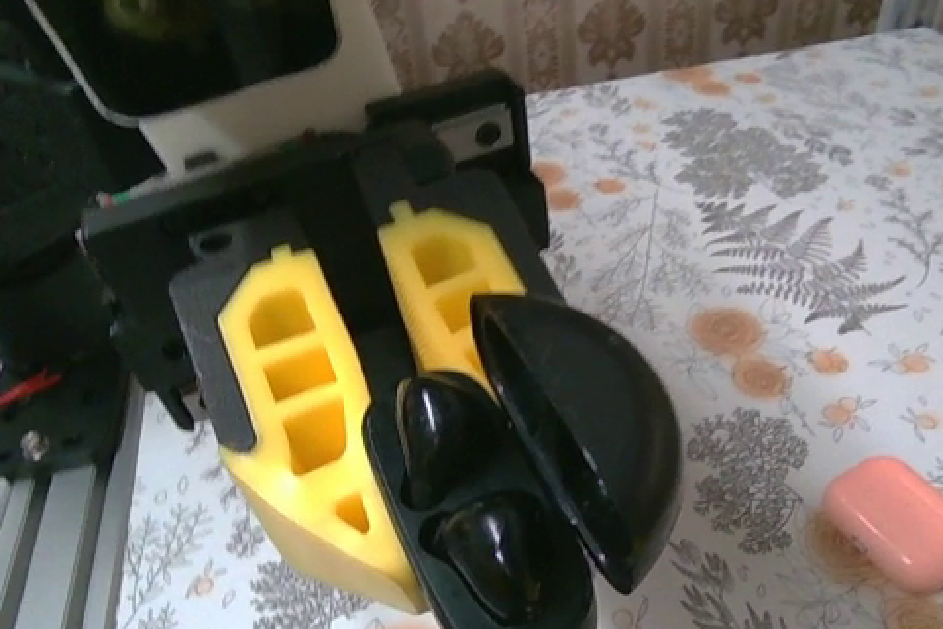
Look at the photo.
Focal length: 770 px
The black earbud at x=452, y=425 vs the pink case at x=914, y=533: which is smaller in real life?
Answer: the black earbud
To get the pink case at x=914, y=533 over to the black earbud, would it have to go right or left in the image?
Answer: left
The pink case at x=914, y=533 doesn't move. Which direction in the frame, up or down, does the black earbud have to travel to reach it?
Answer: down
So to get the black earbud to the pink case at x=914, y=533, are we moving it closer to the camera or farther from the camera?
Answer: farther
